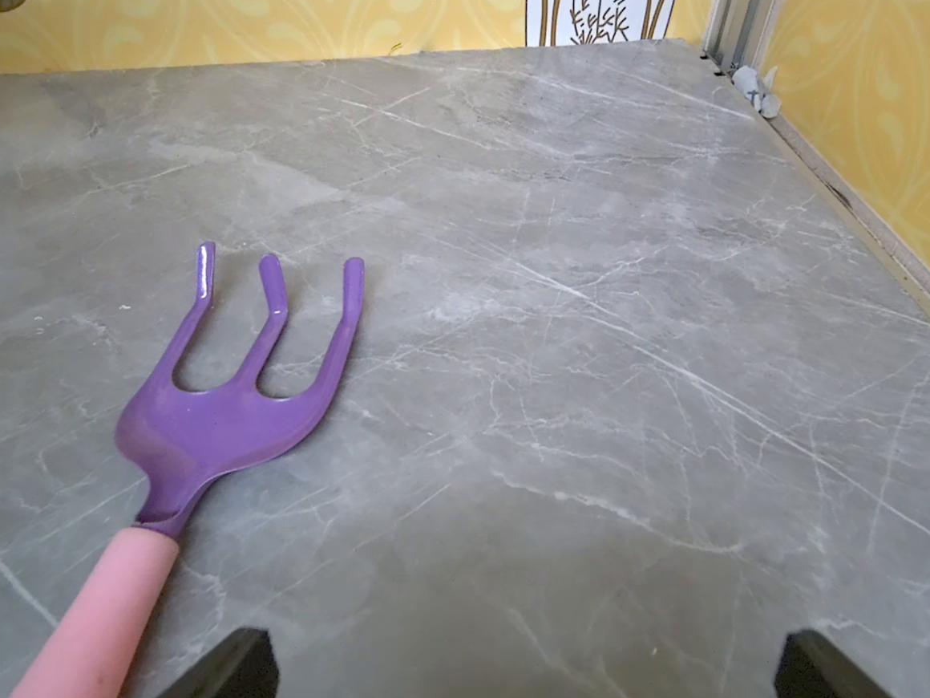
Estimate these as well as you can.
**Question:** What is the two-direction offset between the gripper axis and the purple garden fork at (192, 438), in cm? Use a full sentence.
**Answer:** To center the purple garden fork at (192, 438) on the tool axis, the gripper moves 11.2 centimetres to the left and 2.0 centimetres down.

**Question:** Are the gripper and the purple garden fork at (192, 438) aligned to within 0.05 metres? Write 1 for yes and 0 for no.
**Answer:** 0

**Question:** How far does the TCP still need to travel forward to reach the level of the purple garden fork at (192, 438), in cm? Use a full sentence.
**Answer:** Ignoring sideways offset, the purple garden fork at (192, 438) is ahead of the fingertips along the approach axis by 9.0 centimetres.

